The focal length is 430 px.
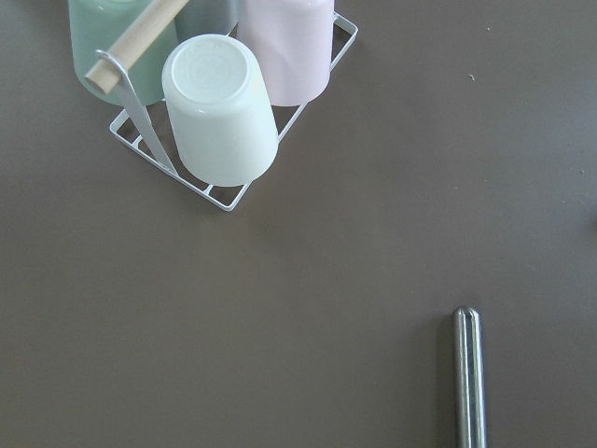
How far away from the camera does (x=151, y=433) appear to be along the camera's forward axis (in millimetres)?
354

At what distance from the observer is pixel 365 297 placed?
394 millimetres

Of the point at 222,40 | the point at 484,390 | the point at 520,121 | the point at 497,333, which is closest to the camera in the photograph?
the point at 222,40

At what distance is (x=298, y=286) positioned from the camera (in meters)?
0.391

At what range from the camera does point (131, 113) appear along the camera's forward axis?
0.288 m

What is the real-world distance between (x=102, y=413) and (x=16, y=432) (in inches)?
2.65

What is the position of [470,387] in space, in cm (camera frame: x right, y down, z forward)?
(14.6, 13.8, 37.0)

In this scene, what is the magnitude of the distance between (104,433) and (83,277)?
12.9 centimetres

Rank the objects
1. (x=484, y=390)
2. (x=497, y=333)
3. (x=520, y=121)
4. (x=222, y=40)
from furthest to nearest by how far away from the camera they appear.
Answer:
(x=520, y=121)
(x=497, y=333)
(x=484, y=390)
(x=222, y=40)

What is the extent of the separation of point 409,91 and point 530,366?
0.286 meters

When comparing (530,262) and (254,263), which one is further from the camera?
(530,262)

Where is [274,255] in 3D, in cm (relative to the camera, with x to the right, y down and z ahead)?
(-2.2, 2.6, 39.4)

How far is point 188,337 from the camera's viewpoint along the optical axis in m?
0.373

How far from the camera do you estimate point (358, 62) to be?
443mm

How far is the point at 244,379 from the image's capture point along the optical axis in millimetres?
370

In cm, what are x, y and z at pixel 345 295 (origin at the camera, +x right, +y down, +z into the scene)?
(4.2, 6.2, 39.3)

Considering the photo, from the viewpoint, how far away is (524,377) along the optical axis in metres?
0.393

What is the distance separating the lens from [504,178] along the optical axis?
432 millimetres

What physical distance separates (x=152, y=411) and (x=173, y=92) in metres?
0.259

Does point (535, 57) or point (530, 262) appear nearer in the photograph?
point (530, 262)

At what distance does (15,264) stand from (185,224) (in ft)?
0.480

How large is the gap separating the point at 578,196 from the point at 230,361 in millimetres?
376

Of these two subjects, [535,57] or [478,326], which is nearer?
[478,326]
